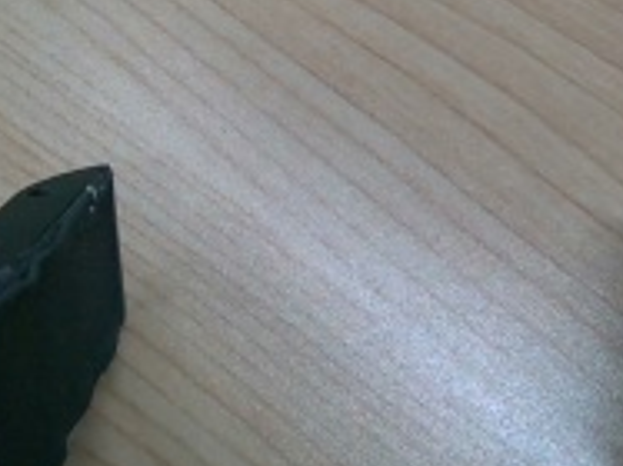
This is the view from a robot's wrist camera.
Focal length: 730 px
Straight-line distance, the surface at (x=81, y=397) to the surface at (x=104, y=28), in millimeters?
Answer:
72 millimeters
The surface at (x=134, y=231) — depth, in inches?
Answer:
4.4 inches
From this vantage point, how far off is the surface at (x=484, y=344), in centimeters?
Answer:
10.2 centimeters
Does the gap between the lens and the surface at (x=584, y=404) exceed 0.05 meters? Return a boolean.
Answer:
True
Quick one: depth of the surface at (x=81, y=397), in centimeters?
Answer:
8.0 centimeters
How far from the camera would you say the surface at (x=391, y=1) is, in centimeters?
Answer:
12.6 centimeters
